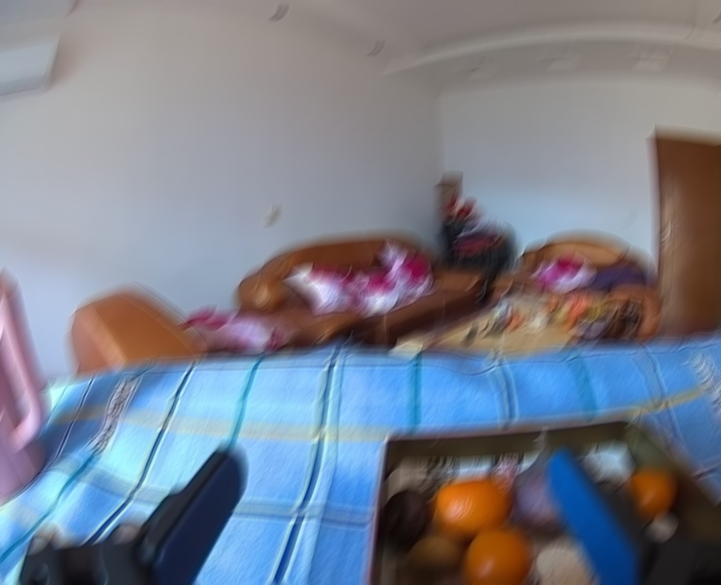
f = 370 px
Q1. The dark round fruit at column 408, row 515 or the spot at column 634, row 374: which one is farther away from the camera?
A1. spot at column 634, row 374

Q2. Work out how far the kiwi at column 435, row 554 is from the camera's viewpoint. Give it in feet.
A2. 0.5

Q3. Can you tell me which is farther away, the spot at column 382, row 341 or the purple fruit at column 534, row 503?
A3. spot at column 382, row 341

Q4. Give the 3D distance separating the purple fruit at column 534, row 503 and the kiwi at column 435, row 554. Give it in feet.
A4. 0.2

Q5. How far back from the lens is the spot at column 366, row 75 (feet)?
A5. 11.1

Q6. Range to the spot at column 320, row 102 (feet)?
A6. 9.9

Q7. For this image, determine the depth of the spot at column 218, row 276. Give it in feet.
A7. 7.9

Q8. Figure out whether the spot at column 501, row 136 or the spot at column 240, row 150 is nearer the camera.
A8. spot at column 240, row 150

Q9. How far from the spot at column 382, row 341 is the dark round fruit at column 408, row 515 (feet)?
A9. 6.5

